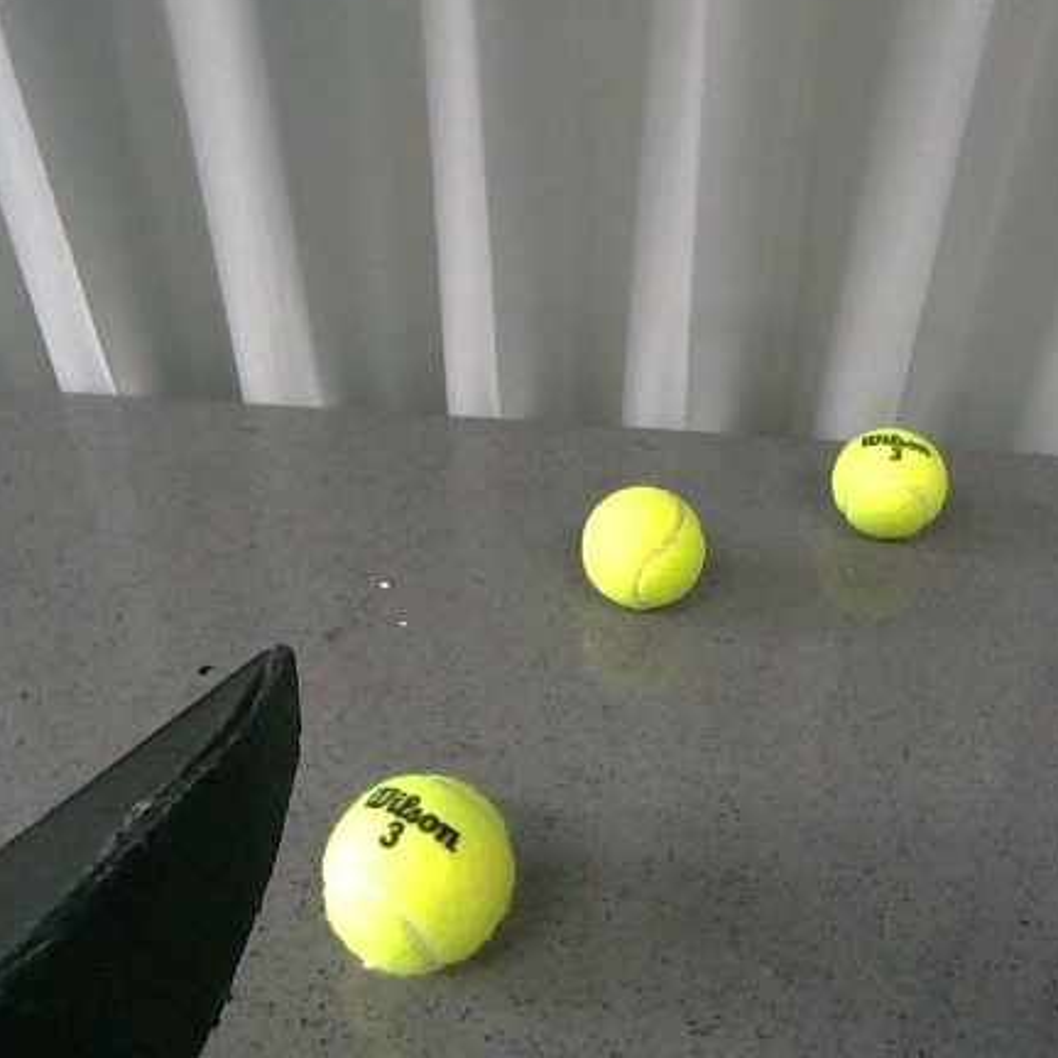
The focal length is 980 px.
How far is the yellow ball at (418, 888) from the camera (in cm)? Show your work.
Physical size ~ 6.5 cm
Edge pixels: (418, 775), (418, 975)
Size in the image = 975 - 775 = 200 px
Distance from the camera = focal length * physical size / size in the image = 980 * 6.5 / 200 = 31.9 cm
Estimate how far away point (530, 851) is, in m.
0.398
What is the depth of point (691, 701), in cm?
47.8
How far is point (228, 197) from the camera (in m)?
0.634
